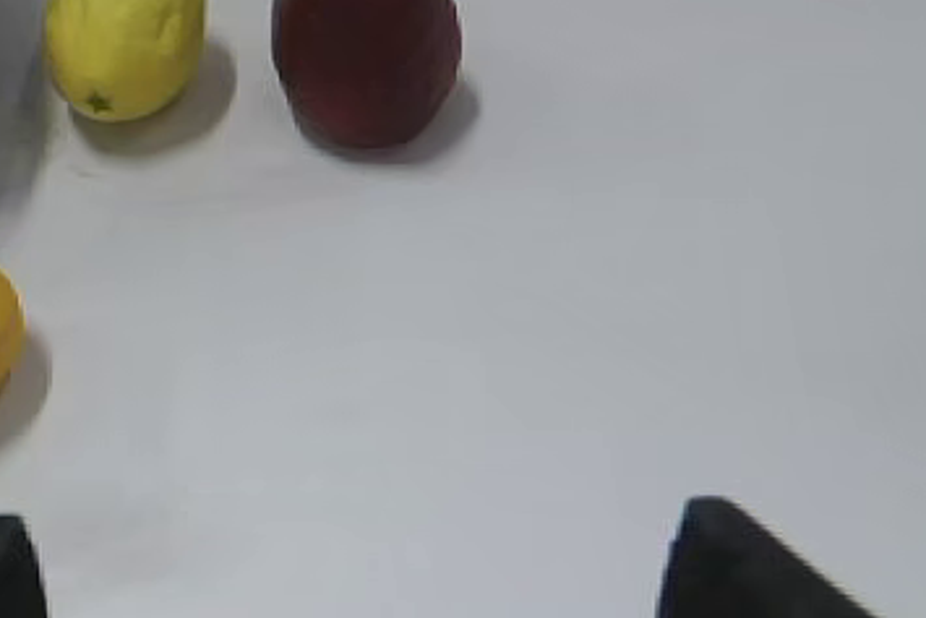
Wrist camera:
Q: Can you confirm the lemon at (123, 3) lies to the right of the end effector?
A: no
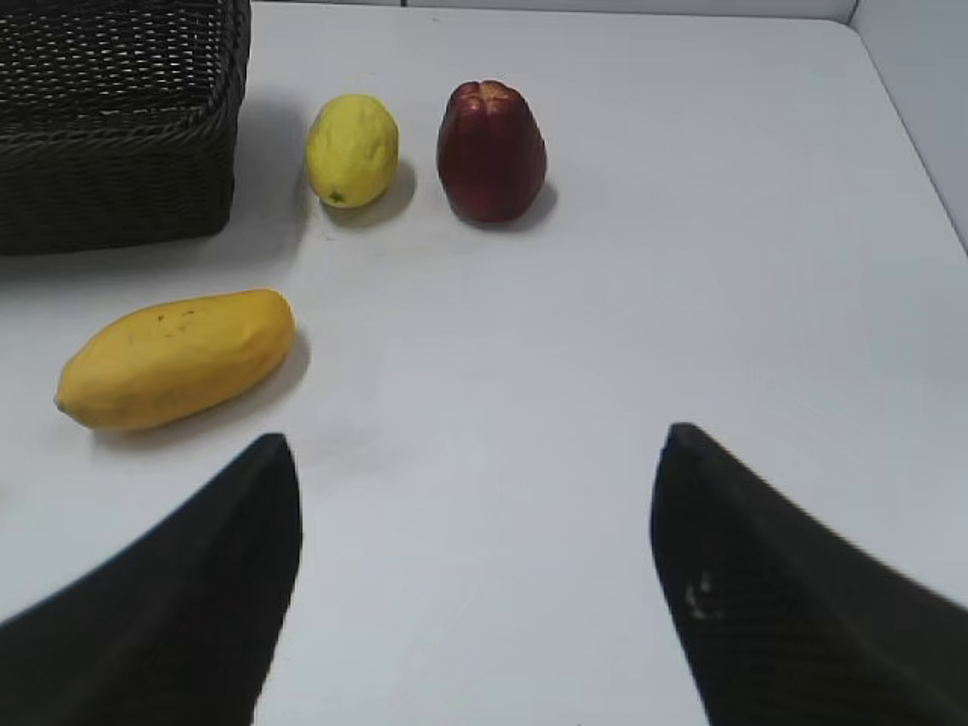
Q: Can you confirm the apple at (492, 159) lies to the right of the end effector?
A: yes
